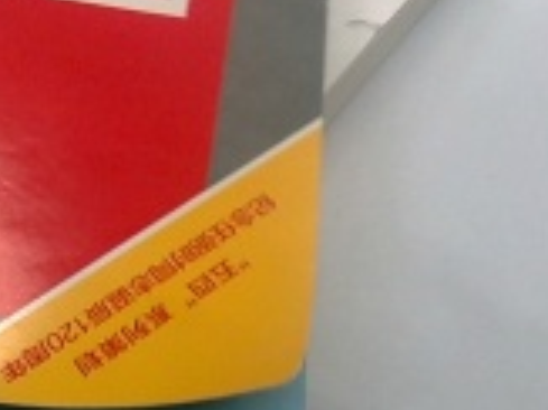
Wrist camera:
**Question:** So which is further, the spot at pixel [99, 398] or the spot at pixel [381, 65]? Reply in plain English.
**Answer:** Of the spot at pixel [99, 398] and the spot at pixel [381, 65], the camera is farther from the spot at pixel [381, 65].

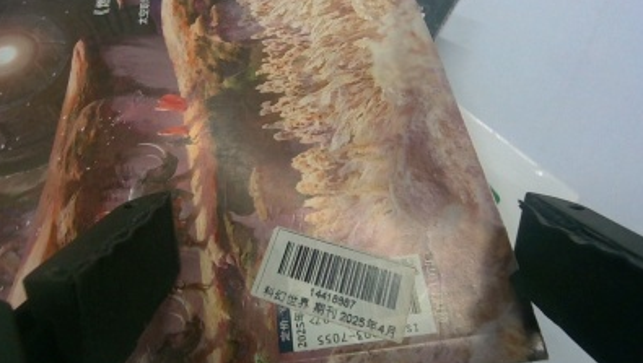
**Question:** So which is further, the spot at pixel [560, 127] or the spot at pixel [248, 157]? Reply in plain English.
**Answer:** Of the spot at pixel [560, 127] and the spot at pixel [248, 157], the camera is farther from the spot at pixel [560, 127].

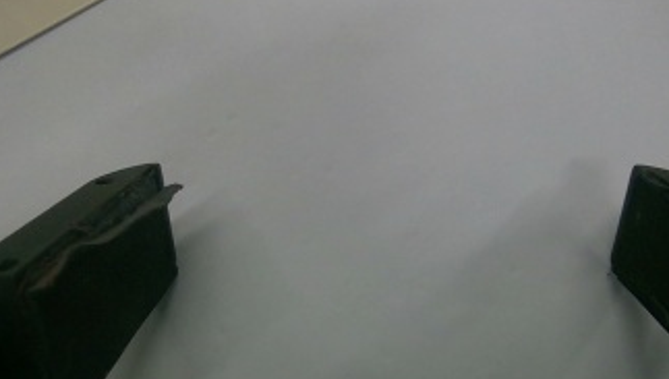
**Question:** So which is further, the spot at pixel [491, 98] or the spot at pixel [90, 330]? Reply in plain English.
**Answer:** Of the spot at pixel [491, 98] and the spot at pixel [90, 330], the camera is farther from the spot at pixel [491, 98].

